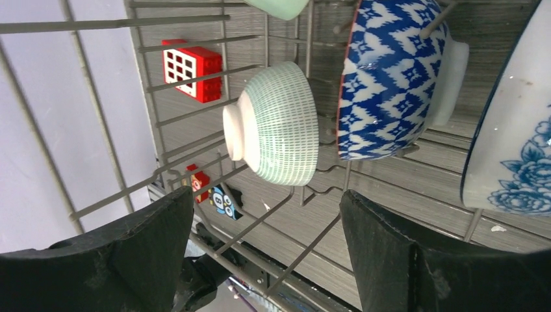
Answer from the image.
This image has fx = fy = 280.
<question>Estimate the distance between the fingertips and the dish rack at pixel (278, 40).
[1] 8.8 inches
[2] 22.6 inches
[3] 14.1 inches</question>
<answer>1</answer>
<question>How far must the jaws travel forward to reach the level of the blue-and-white bowl at pixel (391, 87)?
[1] 1.3 inches
[2] 0.7 inches</question>
<answer>1</answer>
<question>Right or left: which way to slide the gripper toward the blue-and-white bowl at pixel (391, 87)?
[1] left
[2] right</question>
<answer>2</answer>
